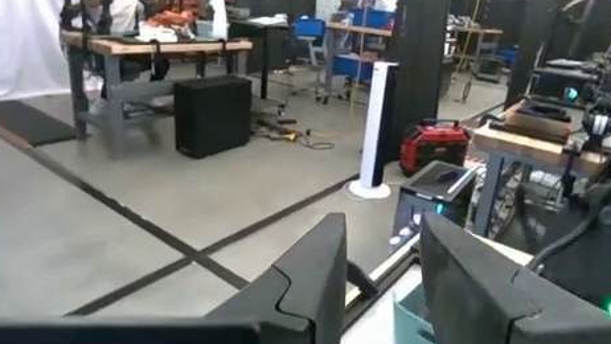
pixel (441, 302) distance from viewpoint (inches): 3.4
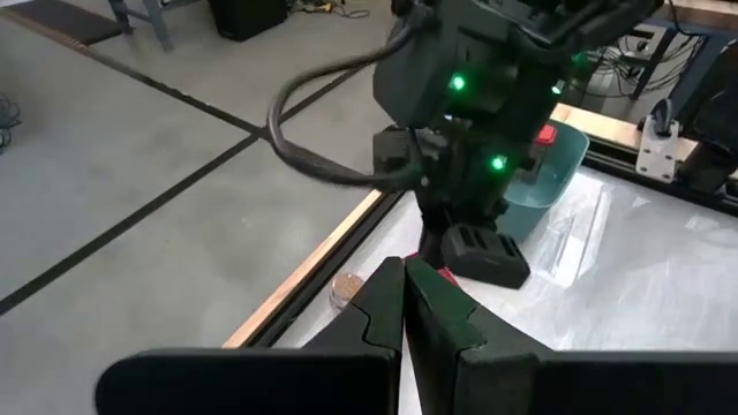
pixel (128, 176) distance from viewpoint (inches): 74.7
